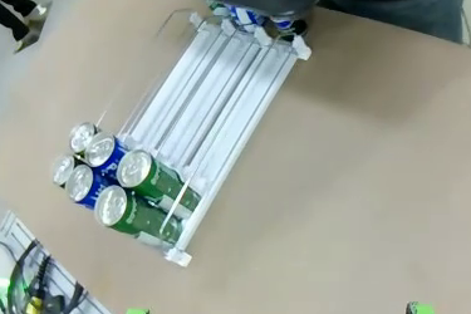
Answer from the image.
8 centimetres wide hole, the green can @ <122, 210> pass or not yes
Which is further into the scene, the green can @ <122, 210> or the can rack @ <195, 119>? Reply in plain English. Between the green can @ <122, 210> and the can rack @ <195, 119>, the one lying at greater depth is the can rack.
